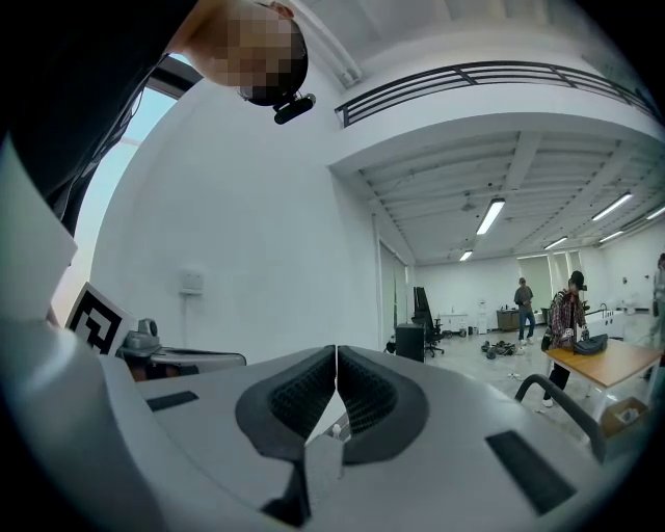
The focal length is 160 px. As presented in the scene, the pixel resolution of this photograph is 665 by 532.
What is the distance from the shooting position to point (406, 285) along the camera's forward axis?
461.5 cm

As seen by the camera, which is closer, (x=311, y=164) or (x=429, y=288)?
(x=311, y=164)

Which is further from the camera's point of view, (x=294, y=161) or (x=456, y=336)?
(x=456, y=336)

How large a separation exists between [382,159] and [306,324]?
1446 mm

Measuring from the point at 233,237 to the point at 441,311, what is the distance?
5.604m

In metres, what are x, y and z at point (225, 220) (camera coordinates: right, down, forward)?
(-0.475, -0.209, 0.574)

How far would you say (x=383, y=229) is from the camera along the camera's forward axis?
264.0cm

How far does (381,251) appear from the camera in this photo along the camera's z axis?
9.550ft

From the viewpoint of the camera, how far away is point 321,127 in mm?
1266

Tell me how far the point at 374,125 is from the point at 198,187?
139.5 centimetres

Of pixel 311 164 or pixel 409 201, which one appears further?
pixel 409 201

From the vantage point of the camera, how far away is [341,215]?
1397 millimetres

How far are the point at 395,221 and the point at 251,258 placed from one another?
8.880 ft

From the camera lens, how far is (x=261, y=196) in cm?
72.6

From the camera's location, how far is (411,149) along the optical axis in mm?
1025

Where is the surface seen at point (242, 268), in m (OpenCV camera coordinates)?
(-0.414, -0.004, 0.629)

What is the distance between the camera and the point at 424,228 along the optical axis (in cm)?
289.8

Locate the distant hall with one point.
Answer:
[568, 306]
